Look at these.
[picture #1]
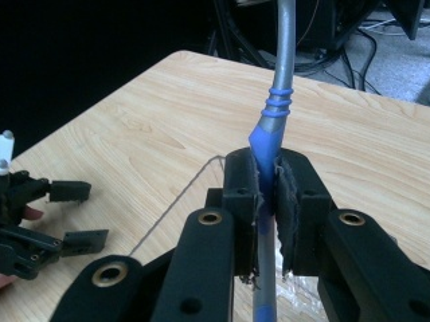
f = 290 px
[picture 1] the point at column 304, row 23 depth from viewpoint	1416 mm
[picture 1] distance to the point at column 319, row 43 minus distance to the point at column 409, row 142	1157 mm
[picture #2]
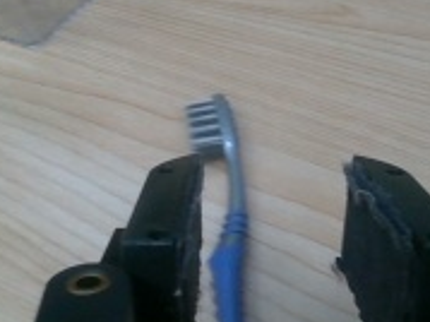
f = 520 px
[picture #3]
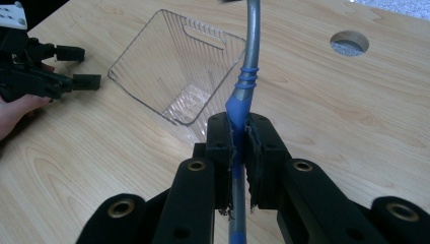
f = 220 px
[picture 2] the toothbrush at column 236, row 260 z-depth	161 mm
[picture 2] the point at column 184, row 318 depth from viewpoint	80 mm
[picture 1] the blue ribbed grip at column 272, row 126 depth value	95 mm
